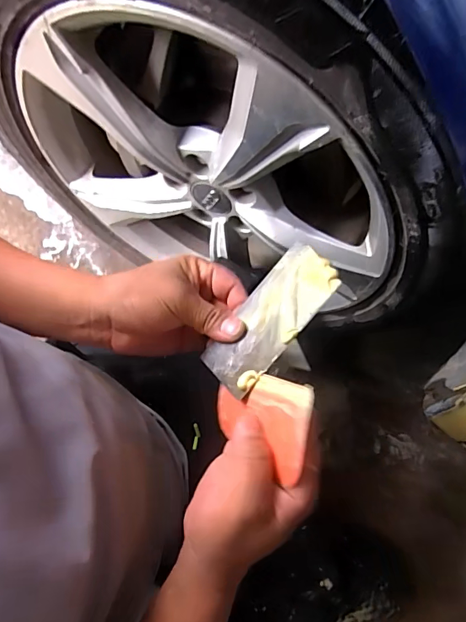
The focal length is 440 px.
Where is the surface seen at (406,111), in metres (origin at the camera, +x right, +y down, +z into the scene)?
(0.134, -0.145, 0.350)

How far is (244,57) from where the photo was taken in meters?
0.388

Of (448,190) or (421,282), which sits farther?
(421,282)

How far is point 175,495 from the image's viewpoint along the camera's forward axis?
0.464m

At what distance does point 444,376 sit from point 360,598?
320 millimetres

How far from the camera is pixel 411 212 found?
0.436 m

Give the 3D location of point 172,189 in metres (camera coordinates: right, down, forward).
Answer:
(-0.081, -0.158, 0.640)

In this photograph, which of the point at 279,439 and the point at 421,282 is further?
the point at 421,282

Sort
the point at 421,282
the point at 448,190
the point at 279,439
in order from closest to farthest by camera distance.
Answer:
1. the point at 279,439
2. the point at 448,190
3. the point at 421,282

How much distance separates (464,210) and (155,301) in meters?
0.286

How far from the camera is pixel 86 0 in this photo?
1.330 ft

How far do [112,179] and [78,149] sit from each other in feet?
0.197

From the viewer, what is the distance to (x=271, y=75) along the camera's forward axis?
0.389 m

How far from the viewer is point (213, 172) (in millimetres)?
557

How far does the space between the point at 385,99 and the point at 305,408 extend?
0.799 feet

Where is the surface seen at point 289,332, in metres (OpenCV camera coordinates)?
(0.041, 0.020, 0.306)

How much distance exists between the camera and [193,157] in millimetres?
568

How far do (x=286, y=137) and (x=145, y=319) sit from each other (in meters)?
0.232

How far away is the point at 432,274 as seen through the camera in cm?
49.0

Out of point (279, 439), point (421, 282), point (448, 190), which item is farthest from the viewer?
point (421, 282)

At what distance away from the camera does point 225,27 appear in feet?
1.211

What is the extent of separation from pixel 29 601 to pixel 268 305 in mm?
242
